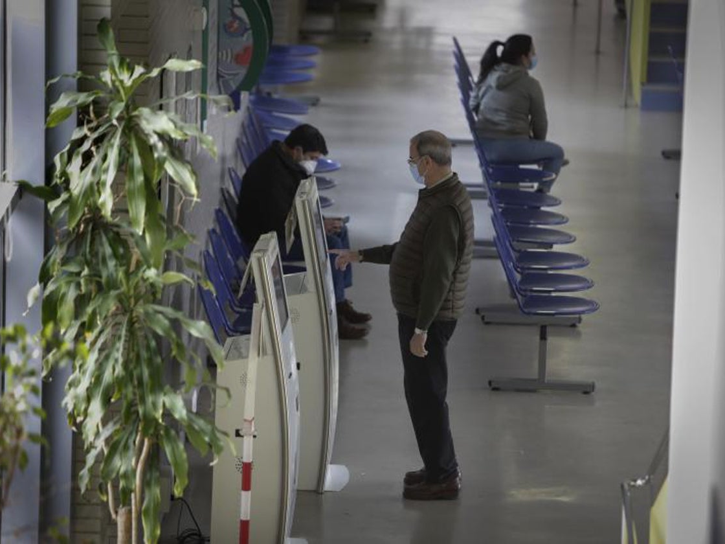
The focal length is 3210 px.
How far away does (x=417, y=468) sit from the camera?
15.2m

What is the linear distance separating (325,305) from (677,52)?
62.7 feet

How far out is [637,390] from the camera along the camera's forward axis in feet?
57.2

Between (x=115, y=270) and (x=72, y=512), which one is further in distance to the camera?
(x=72, y=512)

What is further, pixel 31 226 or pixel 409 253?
pixel 409 253

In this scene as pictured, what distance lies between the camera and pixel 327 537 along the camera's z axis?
13594 mm

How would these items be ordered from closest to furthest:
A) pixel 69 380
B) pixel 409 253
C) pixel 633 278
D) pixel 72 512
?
pixel 69 380, pixel 72 512, pixel 409 253, pixel 633 278

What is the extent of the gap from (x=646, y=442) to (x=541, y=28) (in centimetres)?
2514

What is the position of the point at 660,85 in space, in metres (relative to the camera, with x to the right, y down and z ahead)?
(3.01, -1.88, 32.40)

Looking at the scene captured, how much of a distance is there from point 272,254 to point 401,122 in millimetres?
18272

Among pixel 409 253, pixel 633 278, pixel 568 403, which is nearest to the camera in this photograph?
pixel 409 253

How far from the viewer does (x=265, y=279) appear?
11641mm

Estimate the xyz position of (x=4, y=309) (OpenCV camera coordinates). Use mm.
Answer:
(-1193, 124, 10714)

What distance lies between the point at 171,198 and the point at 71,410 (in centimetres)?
470

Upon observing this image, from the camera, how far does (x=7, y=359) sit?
6701mm

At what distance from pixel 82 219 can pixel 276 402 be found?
280 centimetres

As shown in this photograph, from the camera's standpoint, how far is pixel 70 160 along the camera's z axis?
9854 millimetres

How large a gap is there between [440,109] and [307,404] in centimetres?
1724

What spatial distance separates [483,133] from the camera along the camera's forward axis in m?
22.8

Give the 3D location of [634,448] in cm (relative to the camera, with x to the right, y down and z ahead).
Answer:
(133, 87, 1577)

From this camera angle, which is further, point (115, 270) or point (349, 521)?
point (349, 521)

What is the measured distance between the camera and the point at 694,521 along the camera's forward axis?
31.4 ft

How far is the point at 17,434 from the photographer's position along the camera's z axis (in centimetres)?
634
